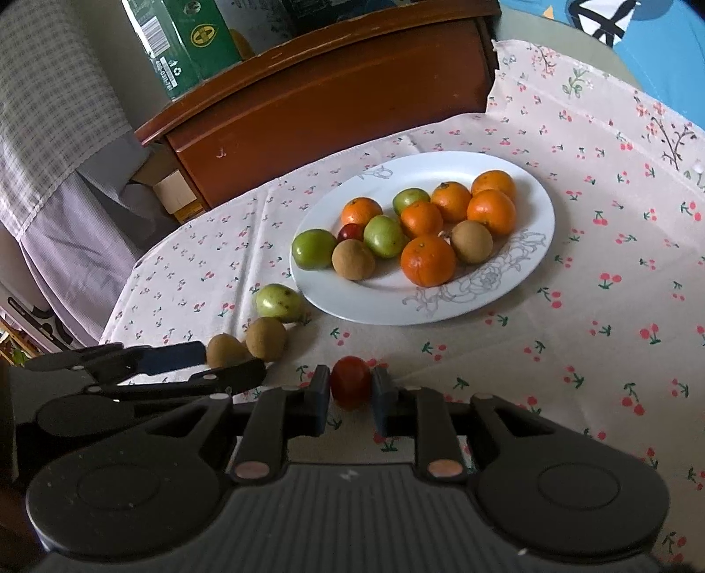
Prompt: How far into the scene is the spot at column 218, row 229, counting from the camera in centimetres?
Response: 38.5 cm

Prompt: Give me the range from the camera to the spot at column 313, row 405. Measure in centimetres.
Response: 9.6 cm

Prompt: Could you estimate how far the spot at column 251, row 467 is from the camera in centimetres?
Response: 5.7 cm

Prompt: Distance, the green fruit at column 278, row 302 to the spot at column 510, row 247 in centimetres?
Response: 15.4 cm

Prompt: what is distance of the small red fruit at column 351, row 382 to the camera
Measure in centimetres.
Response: 13.3 cm

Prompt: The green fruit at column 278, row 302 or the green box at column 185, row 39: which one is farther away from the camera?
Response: The green box

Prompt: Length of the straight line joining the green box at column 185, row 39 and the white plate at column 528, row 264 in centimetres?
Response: 42.1 cm

